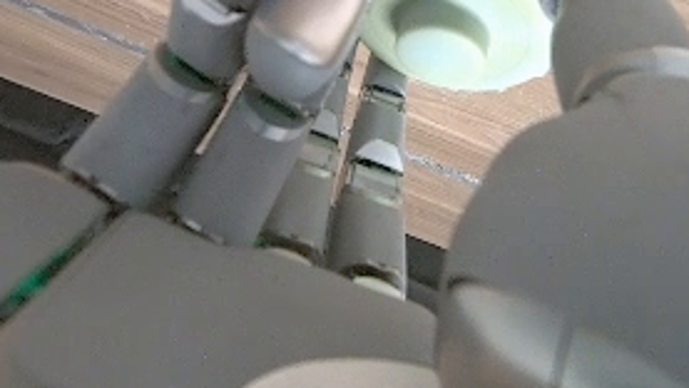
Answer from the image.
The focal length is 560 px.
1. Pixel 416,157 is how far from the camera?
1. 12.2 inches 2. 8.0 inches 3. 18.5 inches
3
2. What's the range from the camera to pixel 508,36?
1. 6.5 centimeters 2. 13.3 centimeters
2
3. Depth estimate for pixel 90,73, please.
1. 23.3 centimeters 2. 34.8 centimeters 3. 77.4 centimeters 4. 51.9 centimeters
4
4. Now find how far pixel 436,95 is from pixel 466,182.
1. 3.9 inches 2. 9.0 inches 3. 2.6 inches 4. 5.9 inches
4
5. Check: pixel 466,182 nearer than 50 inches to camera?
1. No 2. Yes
2
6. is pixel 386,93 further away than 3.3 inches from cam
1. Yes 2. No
1
